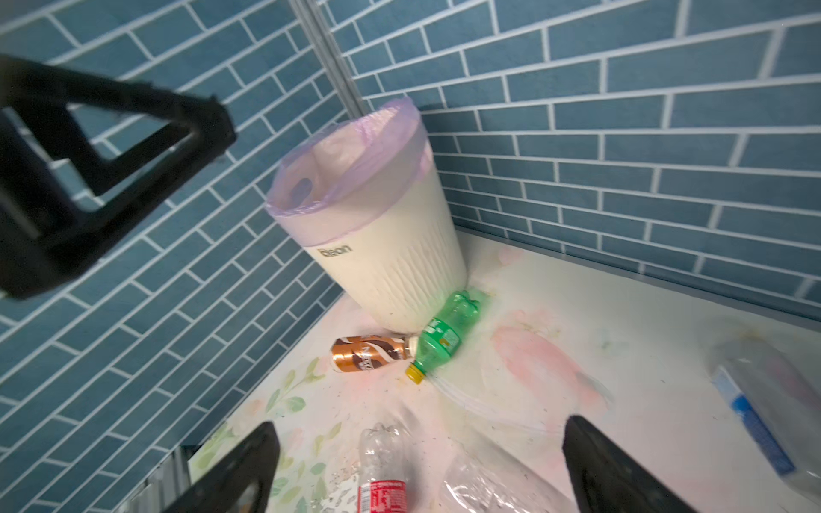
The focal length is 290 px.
**Printing this photo line by line beginning at the top, would the green bottle @ (449,326) start printing earlier than the white bottle @ (383,465)?**
Yes

**If you spun the picture half a turn, which of the green bottle @ (449,326) or the white bottle @ (383,465) would sit higher in the frame?**
The white bottle

**If the gripper closed right now aiming at the green bottle @ (449,326), on which side of the green bottle @ (449,326), from the camera's view, would the gripper close, left or right?**
Left

